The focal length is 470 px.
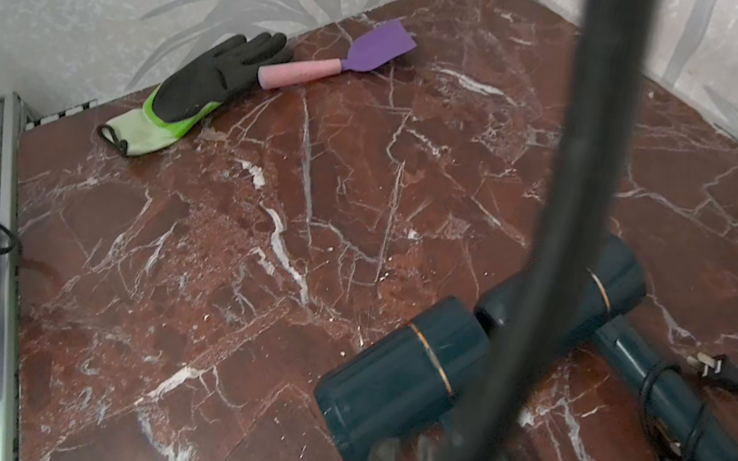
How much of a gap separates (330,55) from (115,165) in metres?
0.288

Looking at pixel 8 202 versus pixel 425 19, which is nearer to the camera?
pixel 8 202

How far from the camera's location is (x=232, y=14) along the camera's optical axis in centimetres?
69.6

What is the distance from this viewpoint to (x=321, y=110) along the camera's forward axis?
570 millimetres

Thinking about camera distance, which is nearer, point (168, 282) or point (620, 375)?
point (620, 375)

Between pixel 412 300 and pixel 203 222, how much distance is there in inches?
8.90

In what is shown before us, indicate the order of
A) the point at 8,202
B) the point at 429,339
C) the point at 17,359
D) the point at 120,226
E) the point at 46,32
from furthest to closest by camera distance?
the point at 46,32, the point at 8,202, the point at 120,226, the point at 17,359, the point at 429,339

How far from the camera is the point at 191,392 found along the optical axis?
39.5cm

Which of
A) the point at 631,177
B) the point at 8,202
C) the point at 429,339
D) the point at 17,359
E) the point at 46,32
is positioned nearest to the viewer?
the point at 429,339

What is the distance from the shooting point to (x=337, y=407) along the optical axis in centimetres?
31.5

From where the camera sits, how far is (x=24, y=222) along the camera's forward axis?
0.517m

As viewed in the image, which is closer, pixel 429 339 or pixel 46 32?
pixel 429 339

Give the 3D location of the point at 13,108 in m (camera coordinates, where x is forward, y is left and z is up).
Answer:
(0.634, 0.453, 0.150)

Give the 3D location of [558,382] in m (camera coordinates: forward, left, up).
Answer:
(0.363, -0.146, -0.107)

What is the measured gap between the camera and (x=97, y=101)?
0.654m

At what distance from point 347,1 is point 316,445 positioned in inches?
24.87

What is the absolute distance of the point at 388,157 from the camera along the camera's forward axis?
514 mm

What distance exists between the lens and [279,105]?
58.2cm

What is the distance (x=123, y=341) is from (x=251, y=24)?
0.480 metres

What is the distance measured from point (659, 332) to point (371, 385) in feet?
0.785

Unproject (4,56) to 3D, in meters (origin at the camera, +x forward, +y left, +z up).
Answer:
(0.621, 0.458, 0.209)

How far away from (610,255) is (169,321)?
1.203 ft

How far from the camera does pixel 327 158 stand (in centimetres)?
52.2
